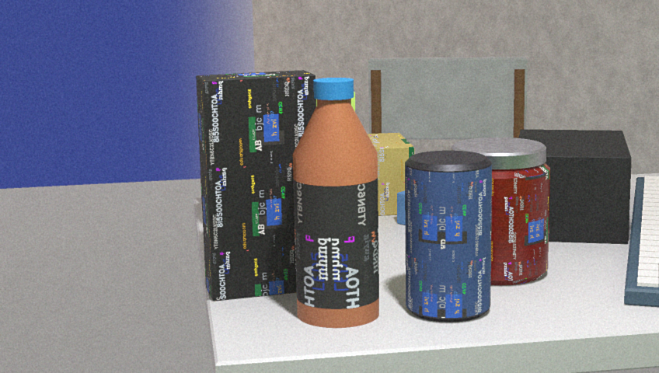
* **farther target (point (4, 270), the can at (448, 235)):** Point (4, 270).
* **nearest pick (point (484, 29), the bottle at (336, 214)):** The bottle at (336, 214).
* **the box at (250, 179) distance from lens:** 889 mm.
